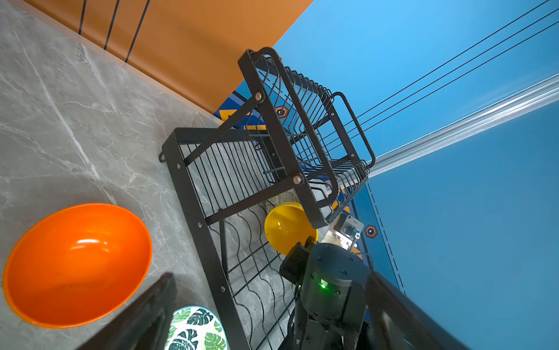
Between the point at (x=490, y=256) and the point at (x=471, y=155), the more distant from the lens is the point at (x=471, y=155).
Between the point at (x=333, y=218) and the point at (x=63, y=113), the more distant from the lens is the point at (x=63, y=113).
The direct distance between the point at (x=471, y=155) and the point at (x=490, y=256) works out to 27.3 centimetres.
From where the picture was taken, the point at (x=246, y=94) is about 49.2 centimetres away.
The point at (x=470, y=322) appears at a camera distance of 50.2 centimetres.
